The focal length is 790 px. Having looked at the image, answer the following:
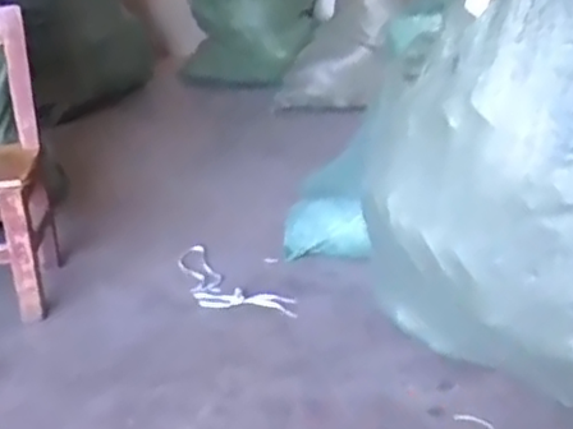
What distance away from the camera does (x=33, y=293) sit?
1670mm

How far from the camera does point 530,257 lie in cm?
123.4

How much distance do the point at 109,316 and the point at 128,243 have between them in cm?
37.6

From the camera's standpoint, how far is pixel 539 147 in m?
1.157

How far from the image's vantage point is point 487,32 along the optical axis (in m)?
1.180

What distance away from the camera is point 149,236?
2089 mm

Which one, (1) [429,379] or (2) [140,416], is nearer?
(2) [140,416]

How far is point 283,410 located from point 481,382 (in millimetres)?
396

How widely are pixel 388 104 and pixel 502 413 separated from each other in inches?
24.02

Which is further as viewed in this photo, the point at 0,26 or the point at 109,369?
the point at 0,26

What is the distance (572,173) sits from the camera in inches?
45.03

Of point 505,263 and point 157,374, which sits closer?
point 505,263

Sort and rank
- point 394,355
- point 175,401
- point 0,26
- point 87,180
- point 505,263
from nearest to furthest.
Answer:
point 505,263
point 175,401
point 394,355
point 0,26
point 87,180

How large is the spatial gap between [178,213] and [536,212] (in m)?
1.243

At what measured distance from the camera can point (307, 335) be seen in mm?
1692

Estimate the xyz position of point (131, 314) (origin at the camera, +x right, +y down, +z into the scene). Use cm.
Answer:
(-33.7, 21.8, 170.8)

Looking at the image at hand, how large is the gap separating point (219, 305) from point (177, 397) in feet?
1.261

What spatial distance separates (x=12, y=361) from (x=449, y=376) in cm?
84.9

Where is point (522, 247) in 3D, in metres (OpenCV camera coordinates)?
(0.369, 0.051, 1.232)

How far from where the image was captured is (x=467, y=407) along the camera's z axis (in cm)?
150.5

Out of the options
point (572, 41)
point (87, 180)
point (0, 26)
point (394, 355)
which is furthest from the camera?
point (87, 180)

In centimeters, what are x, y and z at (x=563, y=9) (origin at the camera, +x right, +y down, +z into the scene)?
(39.1, -29.0, 111.8)

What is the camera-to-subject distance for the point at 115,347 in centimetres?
157.4
